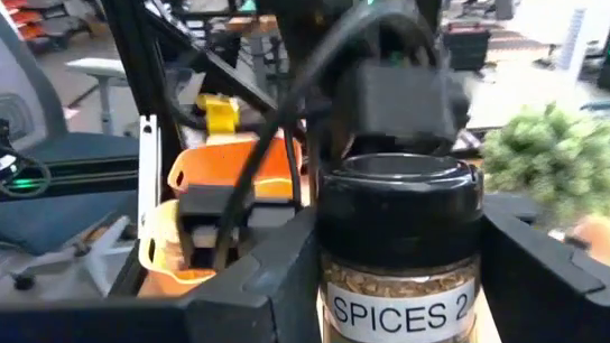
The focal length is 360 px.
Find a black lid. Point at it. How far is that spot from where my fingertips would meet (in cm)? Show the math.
Where the fingertips would meet: pixel (391, 224), depth: about 10.9 cm
Black lid: pixel (399, 200), depth: about 8.0 cm
Forward = object depth - fingertip depth = 8.0 - 10.9 = -2.9 cm
Right of the fingertips: about -0.1 cm
Down from the fingertips: about -1.0 cm
Total distance = sqrt(forward^2 + right^2 + down^2) = sqrt((-2.9)^2 + (-0.1)^2 + (-1.0)^2) = 3.1 cm
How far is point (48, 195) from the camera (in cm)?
49.3
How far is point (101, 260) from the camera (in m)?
1.331
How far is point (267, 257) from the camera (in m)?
0.072
